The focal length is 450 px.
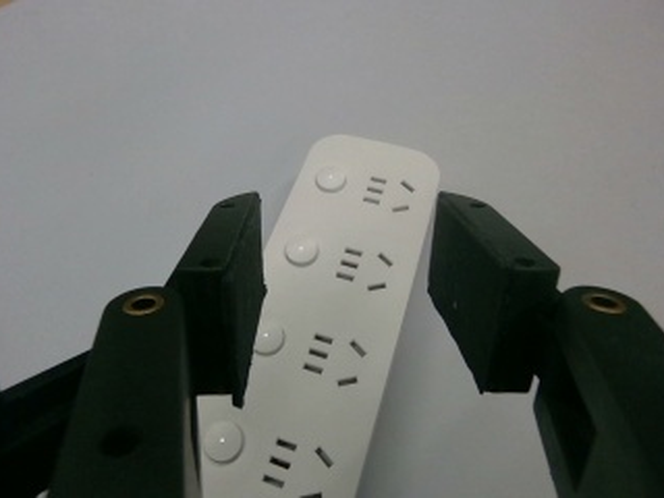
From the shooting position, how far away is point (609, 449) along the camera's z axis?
58 millimetres

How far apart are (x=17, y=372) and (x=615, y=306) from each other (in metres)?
0.247

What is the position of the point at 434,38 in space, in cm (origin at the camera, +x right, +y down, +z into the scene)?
(7.4, -15.3, 32.8)

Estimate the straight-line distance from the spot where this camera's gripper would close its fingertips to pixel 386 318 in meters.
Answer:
0.081

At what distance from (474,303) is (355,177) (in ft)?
0.461

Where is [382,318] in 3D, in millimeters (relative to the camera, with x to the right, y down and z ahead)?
(21, 29, 187)

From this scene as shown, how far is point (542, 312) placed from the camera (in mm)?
82

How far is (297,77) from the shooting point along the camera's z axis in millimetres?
313

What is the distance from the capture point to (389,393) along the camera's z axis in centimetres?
20.3

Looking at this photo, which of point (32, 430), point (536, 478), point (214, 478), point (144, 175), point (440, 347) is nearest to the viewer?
point (32, 430)

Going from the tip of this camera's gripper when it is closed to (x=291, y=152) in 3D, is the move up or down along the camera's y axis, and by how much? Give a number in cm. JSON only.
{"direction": "up", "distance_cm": 6.2}

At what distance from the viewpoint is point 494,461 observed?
7.39 inches

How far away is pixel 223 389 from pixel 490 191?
0.211m

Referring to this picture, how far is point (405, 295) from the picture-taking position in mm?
192

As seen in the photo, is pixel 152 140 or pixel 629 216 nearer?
pixel 629 216

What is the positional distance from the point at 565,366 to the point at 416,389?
0.136 metres

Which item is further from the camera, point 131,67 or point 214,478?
point 131,67

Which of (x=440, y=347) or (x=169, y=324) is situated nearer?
(x=169, y=324)

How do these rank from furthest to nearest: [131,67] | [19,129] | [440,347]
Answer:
[131,67] → [19,129] → [440,347]

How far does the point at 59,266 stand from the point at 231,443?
0.498ft

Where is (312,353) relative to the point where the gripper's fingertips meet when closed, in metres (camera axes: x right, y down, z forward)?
(-0.014, 0.040, 0.068)

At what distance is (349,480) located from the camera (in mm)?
157

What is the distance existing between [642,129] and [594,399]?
0.275m

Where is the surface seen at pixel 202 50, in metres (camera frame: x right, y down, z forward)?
(-0.098, -0.149, 0.335)

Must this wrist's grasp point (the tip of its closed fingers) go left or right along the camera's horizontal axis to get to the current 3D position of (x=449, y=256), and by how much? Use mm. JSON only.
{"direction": "right", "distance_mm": 21}

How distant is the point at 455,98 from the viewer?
0.295m

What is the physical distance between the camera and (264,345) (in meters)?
0.181
